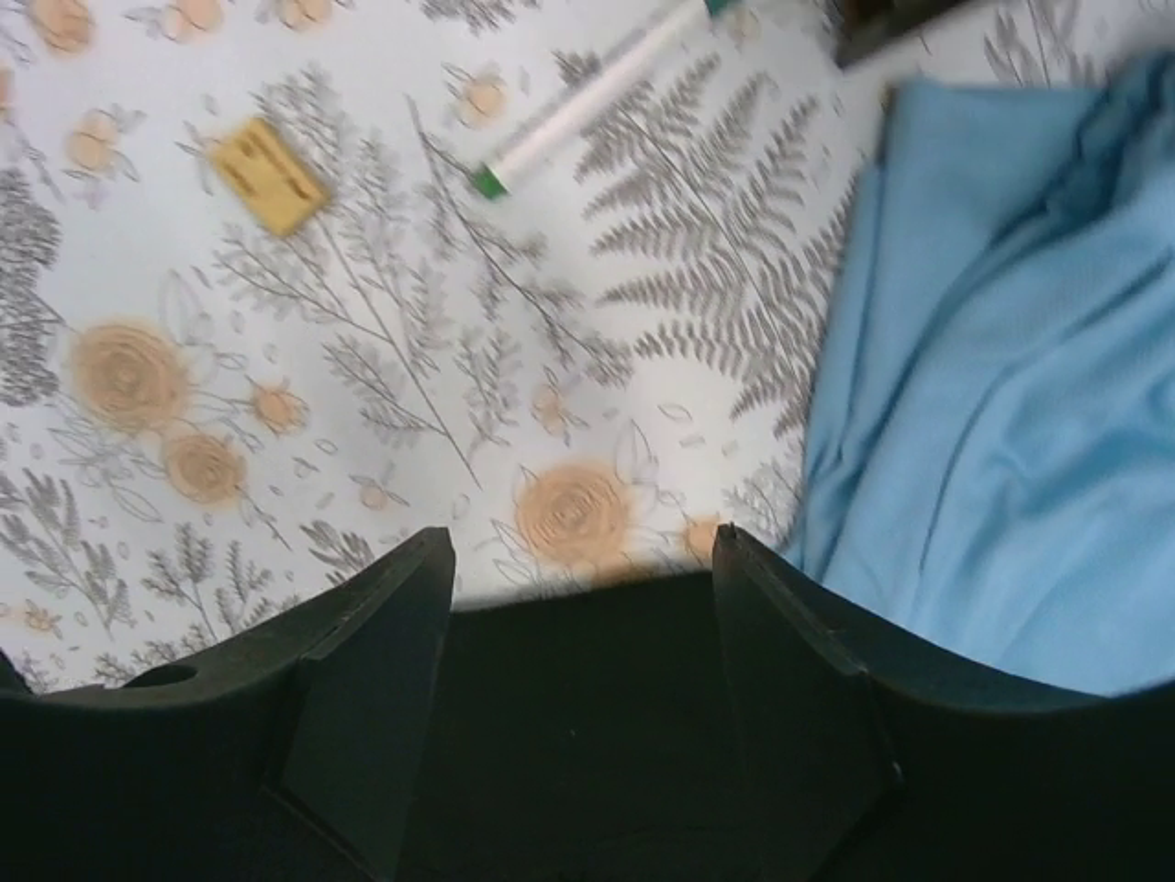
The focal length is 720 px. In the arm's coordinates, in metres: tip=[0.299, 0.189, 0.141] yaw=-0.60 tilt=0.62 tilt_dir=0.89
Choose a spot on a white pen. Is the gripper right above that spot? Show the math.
White pen: at (577, 109)
Where the gripper would land: (566, 415)
Offset right in the picture ≈ 0.003 m
Offset up in the picture ≈ 0.107 m
Picture right, in the arm's axes = (cos(yaw), sin(yaw)) = (cos(-0.60), sin(-0.60)) = (0.825, -0.565)
Picture up, in the arm's axes = (-sin(yaw), cos(yaw)) = (0.565, 0.825)
Move = offset right · picture right + offset up · picture up = 0.003 · (0.825, -0.565) + 0.107 · (0.565, 0.825) = (0.063, 0.087) m
Goal = tip + move = (0.299, 0.189) + (0.063, 0.087) = (0.362, 0.276) m
Distance to move = √(0.063² + 0.087²) = 0.107 m
Lined up (within 0.02 m)? 0.107 ≥ 0.02, so no
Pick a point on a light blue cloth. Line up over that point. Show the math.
Light blue cloth: at (988, 460)
Where the gripper would land: (566, 415)
Offset right in the picture ≈ 0.152 m
Offset up in the picture ≈ -0.013 m
Picture right, in the arm's axes = (cos(yaw), sin(yaw)) = (cos(-0.60), sin(-0.60)) = (0.825, -0.565)
Picture up, in the arm's axes = (-sin(yaw), cos(yaw)) = (0.565, 0.825)
Move = offset right · picture right + offset up · picture up = 0.152 · (0.825, -0.565) + (-0.013) · (0.565, 0.825) = (0.118, -0.097) m
Goal = tip + move = (0.299, 0.189) + (0.118, -0.097) = (0.417, 0.092) m
Distance to move = √(0.118² + (-0.097)²) = 0.153 m
Lined up to begin with (within 0.02 m)? 0.153 ≥ 0.02, so no
